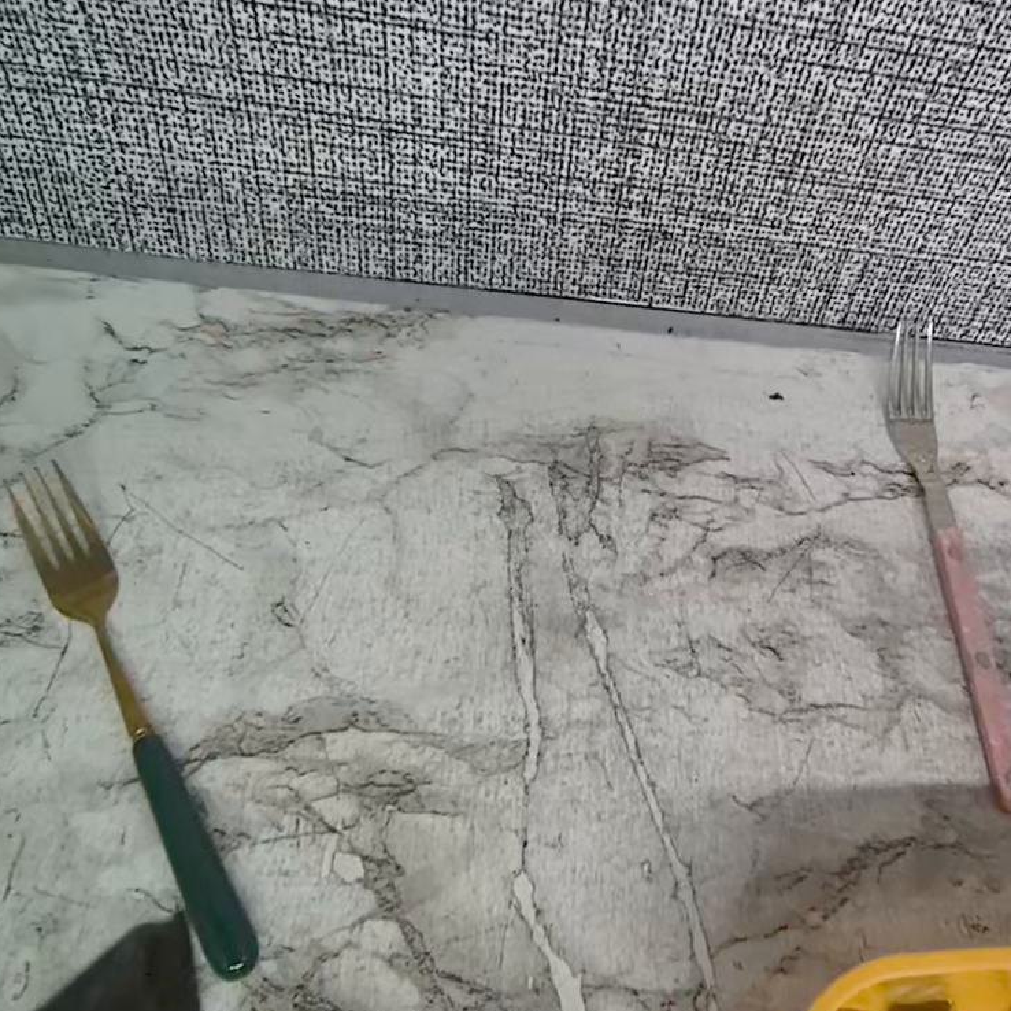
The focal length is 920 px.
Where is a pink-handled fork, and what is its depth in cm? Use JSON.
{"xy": [910, 363], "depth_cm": 46.0}
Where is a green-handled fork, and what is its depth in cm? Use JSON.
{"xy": [69, 551], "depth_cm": 34.8}
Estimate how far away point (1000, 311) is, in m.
0.488
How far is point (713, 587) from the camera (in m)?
0.388
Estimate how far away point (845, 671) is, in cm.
37.9
